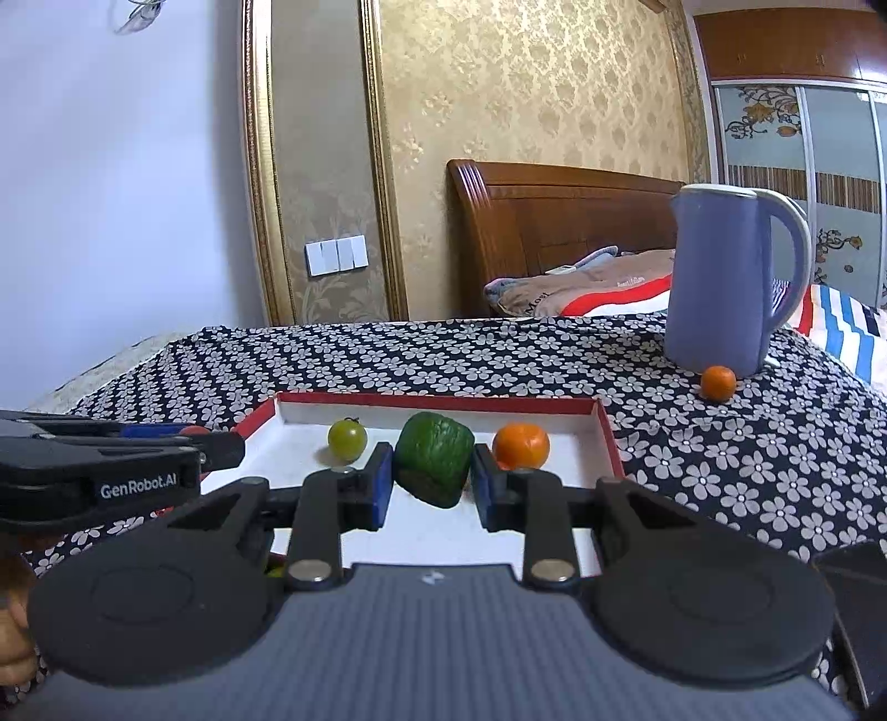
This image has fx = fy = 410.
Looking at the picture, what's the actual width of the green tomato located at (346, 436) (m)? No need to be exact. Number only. 0.03
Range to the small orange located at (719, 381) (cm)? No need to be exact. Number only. 36
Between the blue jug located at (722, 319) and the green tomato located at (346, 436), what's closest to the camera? green tomato
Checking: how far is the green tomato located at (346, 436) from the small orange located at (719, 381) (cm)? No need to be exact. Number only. 38
